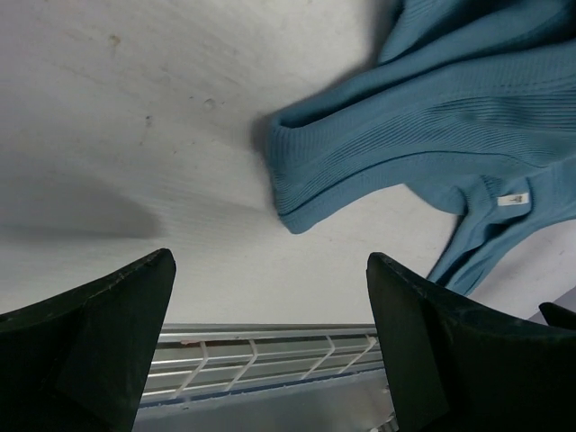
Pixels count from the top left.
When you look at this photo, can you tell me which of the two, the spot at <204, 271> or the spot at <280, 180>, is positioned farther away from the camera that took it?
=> The spot at <204, 271>
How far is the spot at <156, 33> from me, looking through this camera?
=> Roughly 10.1 centimetres
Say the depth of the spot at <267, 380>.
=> Roughly 35.2 centimetres
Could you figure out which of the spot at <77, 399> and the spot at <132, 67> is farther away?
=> The spot at <132, 67>
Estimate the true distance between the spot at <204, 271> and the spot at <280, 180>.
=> Roughly 7.0 centimetres
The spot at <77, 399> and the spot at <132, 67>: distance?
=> Roughly 9.1 centimetres
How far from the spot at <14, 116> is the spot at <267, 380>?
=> Roughly 32.1 centimetres
